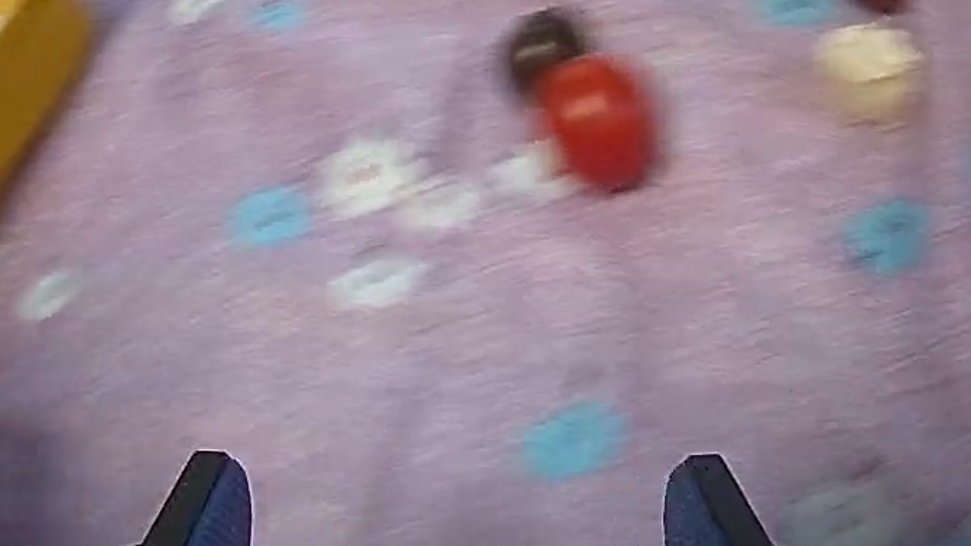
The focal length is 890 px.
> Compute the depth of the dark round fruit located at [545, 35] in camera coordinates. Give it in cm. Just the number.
22.4
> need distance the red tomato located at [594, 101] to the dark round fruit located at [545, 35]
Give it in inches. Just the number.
1.3
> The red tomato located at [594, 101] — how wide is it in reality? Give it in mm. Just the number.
24
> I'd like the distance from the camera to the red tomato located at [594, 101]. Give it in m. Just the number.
0.202
